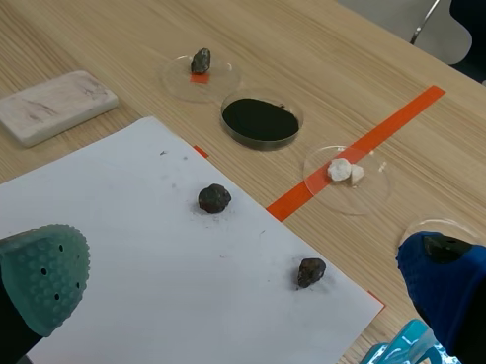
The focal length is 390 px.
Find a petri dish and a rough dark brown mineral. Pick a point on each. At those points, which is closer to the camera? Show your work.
Petri dish: pixel (344, 197), depth ≈ 37.7 cm
Rough dark brown mineral: pixel (213, 197), depth ≈ 33.2 cm
Comparison: 33.2 < 37.7
Closer: rough dark brown mineral
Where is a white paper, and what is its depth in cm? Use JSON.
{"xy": [192, 347], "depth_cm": 27.6}
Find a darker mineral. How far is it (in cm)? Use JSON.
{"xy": [201, 63], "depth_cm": 44.0}
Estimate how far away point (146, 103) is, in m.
0.41
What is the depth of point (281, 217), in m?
0.35
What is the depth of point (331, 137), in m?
0.42
